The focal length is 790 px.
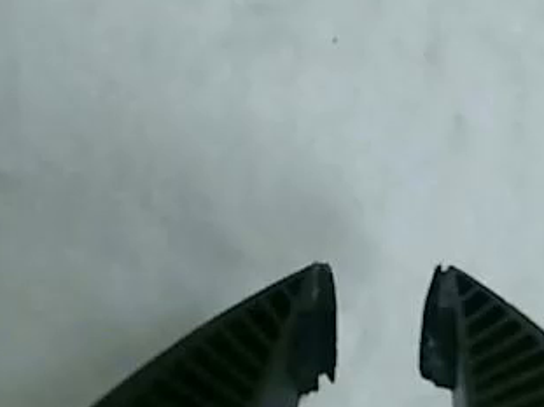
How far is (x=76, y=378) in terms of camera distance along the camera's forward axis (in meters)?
0.16

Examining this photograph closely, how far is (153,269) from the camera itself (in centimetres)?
15.7

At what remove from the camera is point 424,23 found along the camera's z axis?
16.8 centimetres

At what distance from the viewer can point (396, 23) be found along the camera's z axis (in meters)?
0.17

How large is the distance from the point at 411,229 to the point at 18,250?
0.256 ft

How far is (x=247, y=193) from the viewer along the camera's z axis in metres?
0.16

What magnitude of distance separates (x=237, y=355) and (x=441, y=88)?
8.7 centimetres

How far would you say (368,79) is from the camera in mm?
165

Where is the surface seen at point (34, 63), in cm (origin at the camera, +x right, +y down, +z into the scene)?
(-4.4, -2.6, 15.3)

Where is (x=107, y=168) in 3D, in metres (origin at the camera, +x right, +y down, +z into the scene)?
(-0.031, -0.007, 0.155)

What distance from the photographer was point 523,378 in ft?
0.33

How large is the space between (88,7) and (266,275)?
0.06 meters

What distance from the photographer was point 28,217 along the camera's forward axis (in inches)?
6.06

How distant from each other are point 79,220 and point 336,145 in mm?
52

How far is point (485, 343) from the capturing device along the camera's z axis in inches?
4.17

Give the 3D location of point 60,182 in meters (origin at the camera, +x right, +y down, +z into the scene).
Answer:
(-0.039, -0.004, 0.154)
